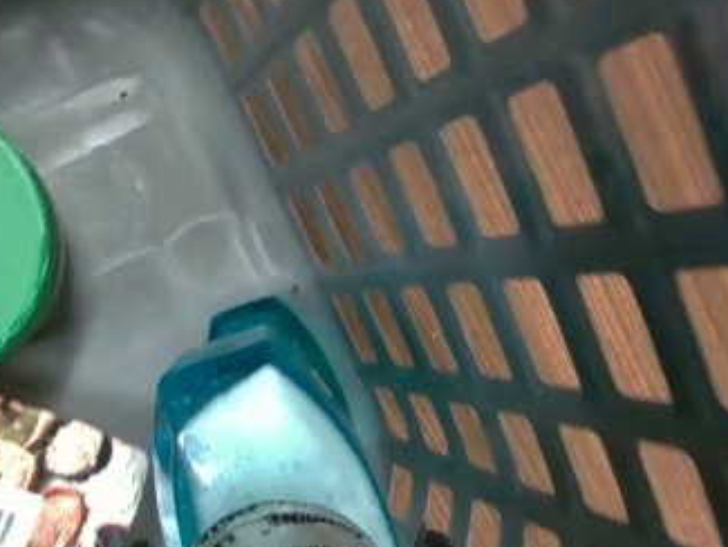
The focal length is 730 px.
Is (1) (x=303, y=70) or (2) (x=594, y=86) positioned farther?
(1) (x=303, y=70)

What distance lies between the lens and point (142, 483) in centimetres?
21.5

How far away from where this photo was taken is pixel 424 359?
0.676 ft

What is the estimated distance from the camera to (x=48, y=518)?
0.204m

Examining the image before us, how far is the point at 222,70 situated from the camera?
0.231 meters

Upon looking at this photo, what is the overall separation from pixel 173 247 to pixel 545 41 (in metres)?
0.154

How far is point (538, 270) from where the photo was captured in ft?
0.481

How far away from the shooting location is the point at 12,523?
0.198 m

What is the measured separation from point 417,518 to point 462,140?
133 mm

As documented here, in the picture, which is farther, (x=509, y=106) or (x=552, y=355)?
(x=552, y=355)

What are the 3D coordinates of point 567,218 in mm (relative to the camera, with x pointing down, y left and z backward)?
(-9, -35, -133)

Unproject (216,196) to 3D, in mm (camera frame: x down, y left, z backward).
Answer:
(-26, 50, -244)

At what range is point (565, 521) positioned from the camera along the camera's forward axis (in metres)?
0.174

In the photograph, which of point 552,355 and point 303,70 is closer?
point 552,355

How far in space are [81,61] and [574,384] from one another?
0.179 meters

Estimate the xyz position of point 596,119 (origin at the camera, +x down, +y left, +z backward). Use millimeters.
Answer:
(-24, -36, -118)

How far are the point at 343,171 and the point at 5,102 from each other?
114 mm

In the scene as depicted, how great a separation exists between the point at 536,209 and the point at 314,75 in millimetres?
75

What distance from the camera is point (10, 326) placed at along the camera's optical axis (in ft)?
0.479

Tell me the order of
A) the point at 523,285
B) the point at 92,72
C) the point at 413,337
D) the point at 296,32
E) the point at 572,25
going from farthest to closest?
the point at 92,72 → the point at 413,337 → the point at 296,32 → the point at 523,285 → the point at 572,25

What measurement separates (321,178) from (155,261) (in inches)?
2.68

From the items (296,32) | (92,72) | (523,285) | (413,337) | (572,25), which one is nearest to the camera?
(572,25)

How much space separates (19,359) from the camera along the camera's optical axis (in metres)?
0.223
